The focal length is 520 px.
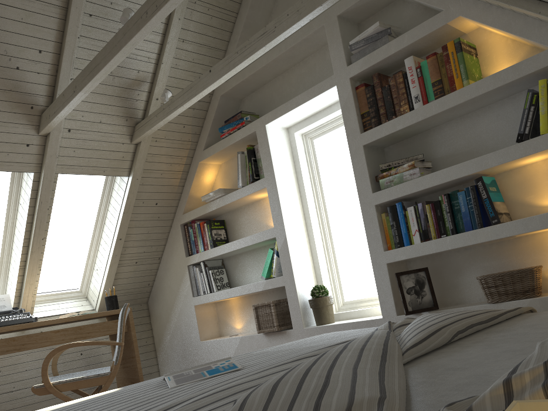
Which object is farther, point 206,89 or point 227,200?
point 227,200

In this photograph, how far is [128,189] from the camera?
3713 mm

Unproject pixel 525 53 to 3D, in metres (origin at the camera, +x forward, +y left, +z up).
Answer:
(2.45, -1.16, 0.69)

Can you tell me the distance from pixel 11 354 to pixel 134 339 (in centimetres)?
87

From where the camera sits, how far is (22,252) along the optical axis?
11.4ft

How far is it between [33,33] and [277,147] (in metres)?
1.49

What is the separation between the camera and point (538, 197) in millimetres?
2382

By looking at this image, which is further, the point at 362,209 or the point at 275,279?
the point at 275,279

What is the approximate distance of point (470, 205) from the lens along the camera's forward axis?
2.44m

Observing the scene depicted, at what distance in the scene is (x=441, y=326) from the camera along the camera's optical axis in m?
1.36

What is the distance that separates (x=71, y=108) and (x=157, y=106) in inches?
27.9

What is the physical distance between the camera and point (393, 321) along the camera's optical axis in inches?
106

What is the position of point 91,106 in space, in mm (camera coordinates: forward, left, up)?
(3279, 1114, 598)

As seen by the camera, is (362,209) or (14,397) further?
(14,397)

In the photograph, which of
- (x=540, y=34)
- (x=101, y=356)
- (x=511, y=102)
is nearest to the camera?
(x=540, y=34)

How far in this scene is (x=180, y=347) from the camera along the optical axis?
13.6 ft

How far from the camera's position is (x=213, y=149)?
12.5ft

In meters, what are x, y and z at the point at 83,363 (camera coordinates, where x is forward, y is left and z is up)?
(3.97, 1.50, -1.24)

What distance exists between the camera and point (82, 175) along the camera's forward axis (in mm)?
3770

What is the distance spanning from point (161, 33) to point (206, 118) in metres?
0.70

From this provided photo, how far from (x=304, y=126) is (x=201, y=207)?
1025 millimetres

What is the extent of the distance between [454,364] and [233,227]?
3021 mm

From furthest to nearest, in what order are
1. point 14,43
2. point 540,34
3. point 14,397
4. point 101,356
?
point 101,356 → point 14,397 → point 14,43 → point 540,34
